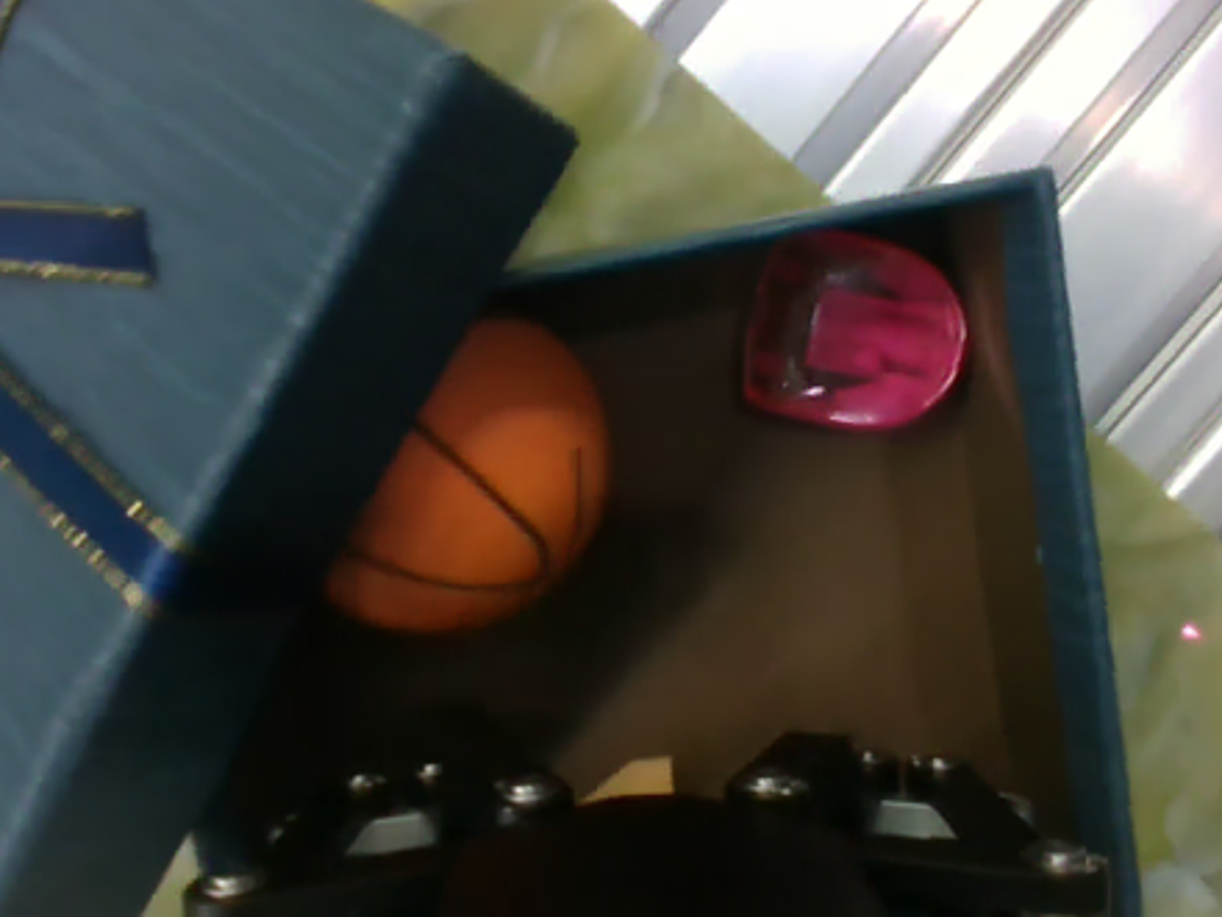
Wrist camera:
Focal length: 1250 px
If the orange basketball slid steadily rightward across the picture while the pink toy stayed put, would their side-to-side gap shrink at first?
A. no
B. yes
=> B
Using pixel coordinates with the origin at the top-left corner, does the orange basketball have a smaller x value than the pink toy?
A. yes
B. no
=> A
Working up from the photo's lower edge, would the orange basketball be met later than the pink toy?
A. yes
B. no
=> B
